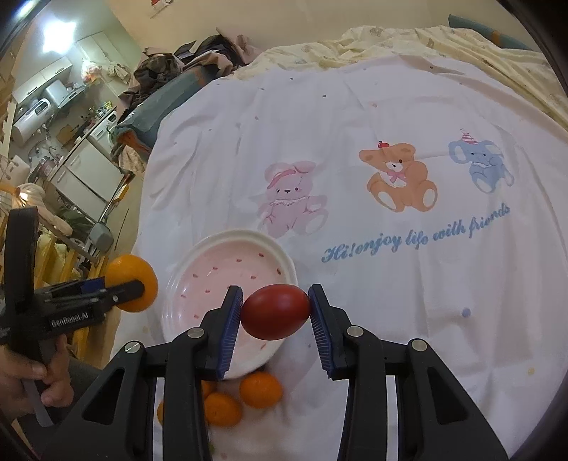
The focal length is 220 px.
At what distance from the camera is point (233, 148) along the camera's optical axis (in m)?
0.43

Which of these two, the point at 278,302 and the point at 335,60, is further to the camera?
the point at 335,60

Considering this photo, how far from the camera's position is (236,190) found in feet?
1.17

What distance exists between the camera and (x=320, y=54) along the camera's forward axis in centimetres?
61.9

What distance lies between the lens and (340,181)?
29.7cm

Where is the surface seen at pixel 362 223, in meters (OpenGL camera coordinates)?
(0.105, 0.015, -0.249)

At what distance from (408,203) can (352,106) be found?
0.859 ft

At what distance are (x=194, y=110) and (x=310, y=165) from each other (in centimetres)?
42.6

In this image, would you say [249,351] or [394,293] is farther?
[249,351]

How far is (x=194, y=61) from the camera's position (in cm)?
65.5

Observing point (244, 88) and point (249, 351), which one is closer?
point (249, 351)

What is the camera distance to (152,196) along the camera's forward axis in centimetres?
44.1

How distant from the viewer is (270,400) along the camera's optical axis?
172 millimetres

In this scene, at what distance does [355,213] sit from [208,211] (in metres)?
0.24

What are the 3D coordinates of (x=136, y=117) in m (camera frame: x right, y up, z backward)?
(-0.348, 0.298, -0.407)

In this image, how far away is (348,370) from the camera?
0.201ft

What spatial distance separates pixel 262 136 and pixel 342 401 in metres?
0.45

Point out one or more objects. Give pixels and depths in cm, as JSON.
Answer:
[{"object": "red fruit", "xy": [276, 306], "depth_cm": 10.3}]
